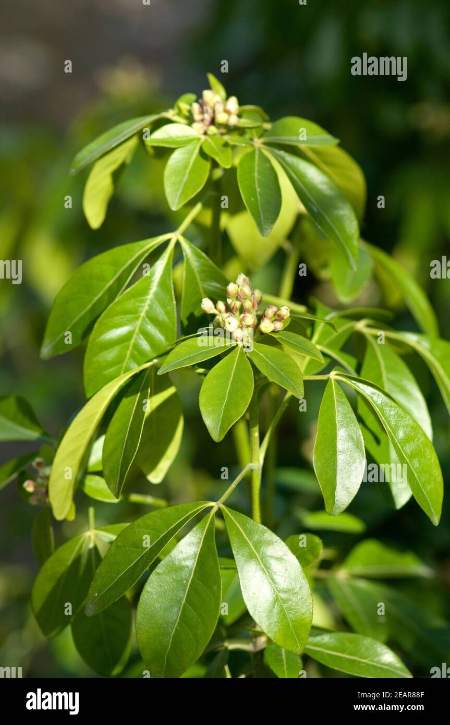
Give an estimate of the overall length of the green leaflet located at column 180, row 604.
Roughly 59 mm.
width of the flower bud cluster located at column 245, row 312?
Roughly 30 mm.
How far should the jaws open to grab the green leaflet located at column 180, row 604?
Roughly 27 mm.
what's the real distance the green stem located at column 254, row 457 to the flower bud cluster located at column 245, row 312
Roughly 54 mm.
